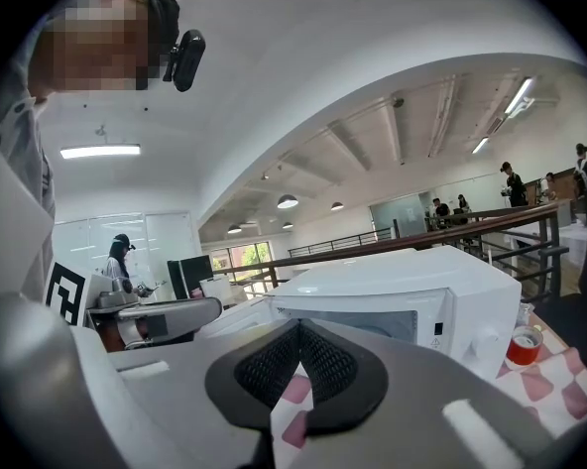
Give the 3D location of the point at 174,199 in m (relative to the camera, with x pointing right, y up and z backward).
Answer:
(-2.500, 0.745, -2.674)

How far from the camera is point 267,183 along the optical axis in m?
4.322

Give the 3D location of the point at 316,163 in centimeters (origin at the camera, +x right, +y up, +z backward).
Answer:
(68.8, 217.0, -429.0)

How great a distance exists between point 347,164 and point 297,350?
5277 mm

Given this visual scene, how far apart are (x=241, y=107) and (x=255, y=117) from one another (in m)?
0.502

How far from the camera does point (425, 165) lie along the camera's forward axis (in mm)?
3505

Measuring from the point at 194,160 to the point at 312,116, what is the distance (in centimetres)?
319.2

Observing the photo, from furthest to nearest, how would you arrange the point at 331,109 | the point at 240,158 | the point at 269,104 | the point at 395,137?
the point at 395,137, the point at 240,158, the point at 269,104, the point at 331,109

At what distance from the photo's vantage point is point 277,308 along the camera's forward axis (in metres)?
0.323

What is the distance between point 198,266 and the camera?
60.16 inches

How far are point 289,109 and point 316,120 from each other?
1.182 ft

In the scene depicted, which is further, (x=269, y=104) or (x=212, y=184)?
(x=212, y=184)

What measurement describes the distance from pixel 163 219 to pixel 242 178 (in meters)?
2.014

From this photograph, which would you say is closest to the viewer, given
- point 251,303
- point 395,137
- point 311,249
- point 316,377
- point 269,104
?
point 316,377

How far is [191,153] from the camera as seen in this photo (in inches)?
105.45

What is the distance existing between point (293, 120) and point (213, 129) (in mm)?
2027

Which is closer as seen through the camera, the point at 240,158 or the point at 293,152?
the point at 240,158

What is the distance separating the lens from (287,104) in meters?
1.289

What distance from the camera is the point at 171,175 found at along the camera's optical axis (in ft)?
8.684

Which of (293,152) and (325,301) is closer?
(325,301)

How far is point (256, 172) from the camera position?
73.12 inches

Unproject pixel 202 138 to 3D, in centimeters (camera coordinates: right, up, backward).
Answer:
(-177.1, 187.6, -242.7)

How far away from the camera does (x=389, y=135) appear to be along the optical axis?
10.362 feet
